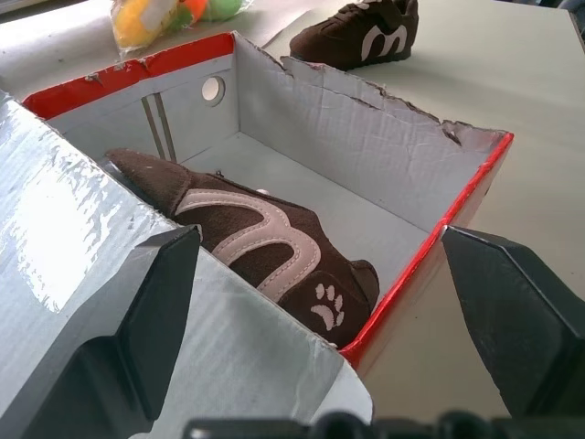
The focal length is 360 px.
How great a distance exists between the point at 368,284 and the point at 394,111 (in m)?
0.11

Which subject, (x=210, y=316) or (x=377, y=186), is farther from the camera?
(x=377, y=186)

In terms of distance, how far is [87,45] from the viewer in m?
0.39

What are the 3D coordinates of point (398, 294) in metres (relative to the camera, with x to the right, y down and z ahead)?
(0.033, 0.023, 0.113)

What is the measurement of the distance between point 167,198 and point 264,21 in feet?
1.10

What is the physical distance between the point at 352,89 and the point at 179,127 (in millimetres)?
132

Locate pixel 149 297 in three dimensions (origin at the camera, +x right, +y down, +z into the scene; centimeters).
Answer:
(-2.9, 1.6, 7.2)

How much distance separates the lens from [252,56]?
0.26 meters

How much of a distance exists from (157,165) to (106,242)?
0.182 ft

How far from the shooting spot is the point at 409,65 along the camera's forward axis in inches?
14.85

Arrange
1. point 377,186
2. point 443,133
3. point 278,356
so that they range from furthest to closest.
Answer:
1. point 377,186
2. point 443,133
3. point 278,356

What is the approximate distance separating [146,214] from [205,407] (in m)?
0.06

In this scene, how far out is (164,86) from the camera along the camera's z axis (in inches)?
9.68

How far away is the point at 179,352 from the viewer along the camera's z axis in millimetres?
99

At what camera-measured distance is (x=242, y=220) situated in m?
0.15

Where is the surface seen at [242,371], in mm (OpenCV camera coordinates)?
(-13, 39, 92)

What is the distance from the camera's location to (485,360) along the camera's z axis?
0.09m

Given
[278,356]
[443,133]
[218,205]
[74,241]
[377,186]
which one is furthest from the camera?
[377,186]

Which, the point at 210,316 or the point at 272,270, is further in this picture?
the point at 272,270

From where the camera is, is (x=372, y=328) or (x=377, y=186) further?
(x=377, y=186)

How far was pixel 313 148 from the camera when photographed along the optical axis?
26.9cm

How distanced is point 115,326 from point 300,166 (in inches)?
9.18

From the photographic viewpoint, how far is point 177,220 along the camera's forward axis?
14.5 centimetres
